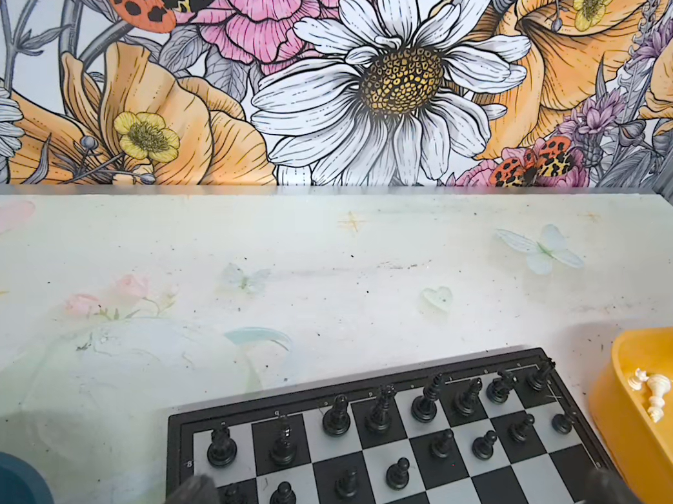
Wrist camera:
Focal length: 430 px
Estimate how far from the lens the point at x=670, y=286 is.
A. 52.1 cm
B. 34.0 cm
A
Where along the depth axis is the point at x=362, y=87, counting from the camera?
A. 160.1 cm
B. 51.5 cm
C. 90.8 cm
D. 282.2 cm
B
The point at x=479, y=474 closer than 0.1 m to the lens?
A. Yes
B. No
B
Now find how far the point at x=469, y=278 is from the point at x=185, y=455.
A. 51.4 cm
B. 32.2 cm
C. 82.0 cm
B
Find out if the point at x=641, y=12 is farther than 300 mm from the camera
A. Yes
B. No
A
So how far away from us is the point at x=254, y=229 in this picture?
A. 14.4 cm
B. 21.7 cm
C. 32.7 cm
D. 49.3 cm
D
